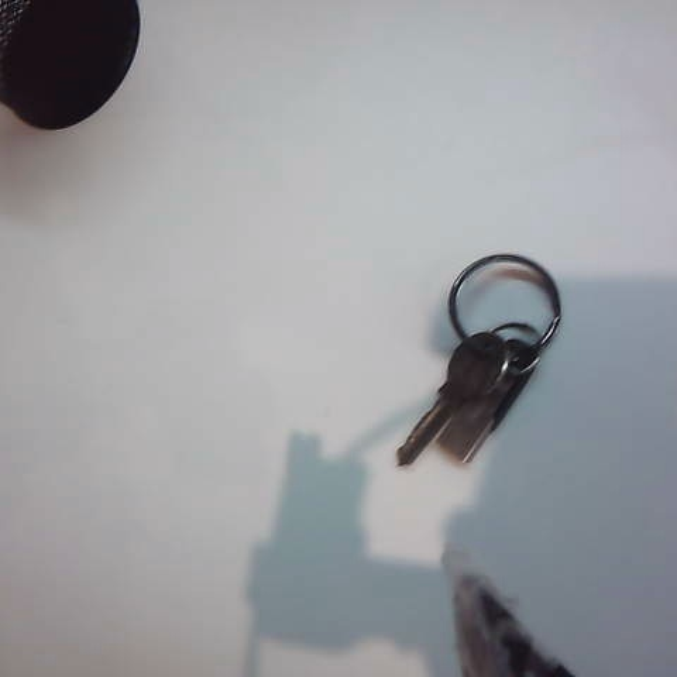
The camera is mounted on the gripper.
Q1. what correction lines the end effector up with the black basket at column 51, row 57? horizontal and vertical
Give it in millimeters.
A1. Left by 91 millimeters and up by 38 millimeters

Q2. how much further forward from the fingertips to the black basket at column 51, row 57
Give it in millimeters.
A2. 242 millimeters

